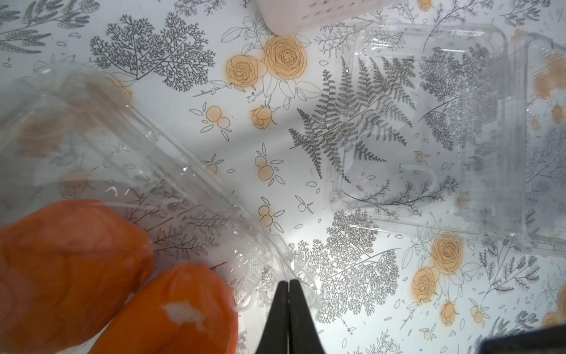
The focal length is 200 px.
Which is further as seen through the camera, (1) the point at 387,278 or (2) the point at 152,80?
(1) the point at 387,278

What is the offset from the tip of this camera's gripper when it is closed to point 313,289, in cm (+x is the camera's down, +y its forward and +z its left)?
(3.9, 7.2, -2.3)

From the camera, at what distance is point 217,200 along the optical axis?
0.512 feet

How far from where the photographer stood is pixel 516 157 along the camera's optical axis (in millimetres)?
227

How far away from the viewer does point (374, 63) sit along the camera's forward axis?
0.642 ft

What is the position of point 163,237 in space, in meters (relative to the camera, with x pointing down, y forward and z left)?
(0.042, 0.146, 0.090)

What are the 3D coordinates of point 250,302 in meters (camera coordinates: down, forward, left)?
(0.093, 0.156, 0.028)

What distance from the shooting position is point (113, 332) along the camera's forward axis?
3.73 inches

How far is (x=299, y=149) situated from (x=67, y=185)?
16.9cm

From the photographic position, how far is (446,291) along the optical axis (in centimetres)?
19.5

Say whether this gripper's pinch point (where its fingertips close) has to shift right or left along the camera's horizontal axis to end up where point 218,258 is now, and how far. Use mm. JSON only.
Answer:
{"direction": "left", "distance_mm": 52}

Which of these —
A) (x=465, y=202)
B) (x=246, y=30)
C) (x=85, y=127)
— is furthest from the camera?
(x=465, y=202)

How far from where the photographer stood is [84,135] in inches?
5.52

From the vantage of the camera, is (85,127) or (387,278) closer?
(85,127)

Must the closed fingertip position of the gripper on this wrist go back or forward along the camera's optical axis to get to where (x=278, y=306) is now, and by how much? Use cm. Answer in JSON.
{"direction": "back", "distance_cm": 2.0}

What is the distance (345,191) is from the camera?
7.08 inches

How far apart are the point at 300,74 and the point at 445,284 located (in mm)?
235

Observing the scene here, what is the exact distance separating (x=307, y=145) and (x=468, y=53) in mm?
219

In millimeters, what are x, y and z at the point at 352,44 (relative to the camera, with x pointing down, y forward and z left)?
(-118, 192, -64)

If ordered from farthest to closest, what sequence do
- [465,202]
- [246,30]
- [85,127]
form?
1. [465,202]
2. [246,30]
3. [85,127]

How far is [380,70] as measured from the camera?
7.74 inches

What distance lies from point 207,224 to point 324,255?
0.100 m

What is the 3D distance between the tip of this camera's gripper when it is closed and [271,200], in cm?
7.8

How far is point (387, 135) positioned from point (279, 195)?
0.119 meters

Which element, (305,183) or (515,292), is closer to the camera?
(305,183)

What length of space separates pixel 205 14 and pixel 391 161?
204mm

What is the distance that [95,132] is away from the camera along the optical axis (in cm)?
14.2
